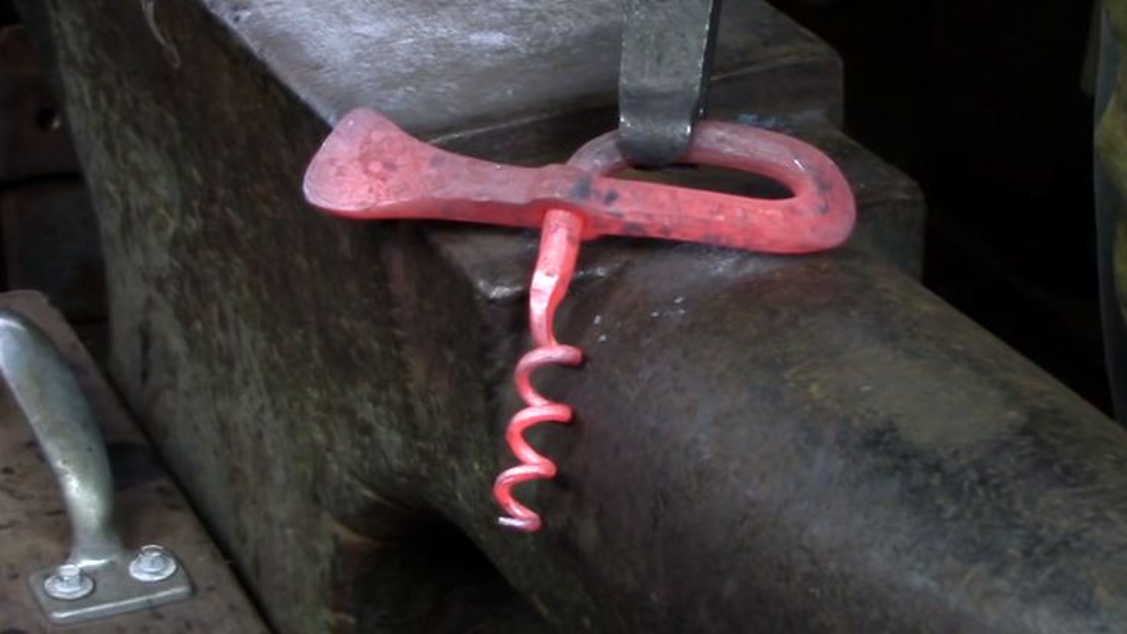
**how long the metal mounting plate in real life**
About 38 millimeters

